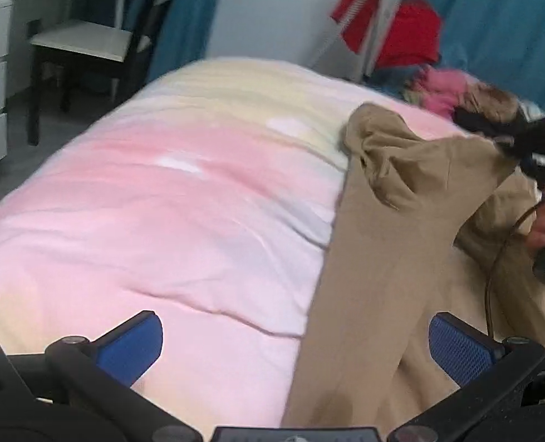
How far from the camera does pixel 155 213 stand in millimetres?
325

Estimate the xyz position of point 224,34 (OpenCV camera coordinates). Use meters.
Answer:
(-0.225, -0.834, 1.723)

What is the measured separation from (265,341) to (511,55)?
5.944 feet

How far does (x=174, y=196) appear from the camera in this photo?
1.143 ft

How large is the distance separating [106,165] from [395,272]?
27.4 cm

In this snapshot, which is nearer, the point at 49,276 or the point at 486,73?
the point at 49,276

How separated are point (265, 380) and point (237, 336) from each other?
0.115ft

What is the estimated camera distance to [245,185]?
0.392 meters

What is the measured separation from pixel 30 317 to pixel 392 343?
0.244 m

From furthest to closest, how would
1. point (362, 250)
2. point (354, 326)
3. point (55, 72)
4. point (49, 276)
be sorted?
point (55, 72) → point (362, 250) → point (354, 326) → point (49, 276)

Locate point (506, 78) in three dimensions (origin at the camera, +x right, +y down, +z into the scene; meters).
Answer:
(1.037, -0.640, 1.562)

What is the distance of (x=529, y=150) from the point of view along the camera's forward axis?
35.4 centimetres

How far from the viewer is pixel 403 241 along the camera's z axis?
0.372 metres

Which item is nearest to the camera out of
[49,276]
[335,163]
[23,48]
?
[49,276]

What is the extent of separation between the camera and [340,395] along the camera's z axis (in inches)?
9.48

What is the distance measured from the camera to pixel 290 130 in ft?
1.661

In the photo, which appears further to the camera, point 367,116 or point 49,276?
point 367,116

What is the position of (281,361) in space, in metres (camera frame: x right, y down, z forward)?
(0.005, 0.088, 0.251)

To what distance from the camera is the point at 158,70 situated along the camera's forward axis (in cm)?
174.8

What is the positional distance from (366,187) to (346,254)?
4.60 inches

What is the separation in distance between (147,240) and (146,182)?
75 mm

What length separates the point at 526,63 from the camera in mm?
1502

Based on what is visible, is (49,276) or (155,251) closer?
(49,276)
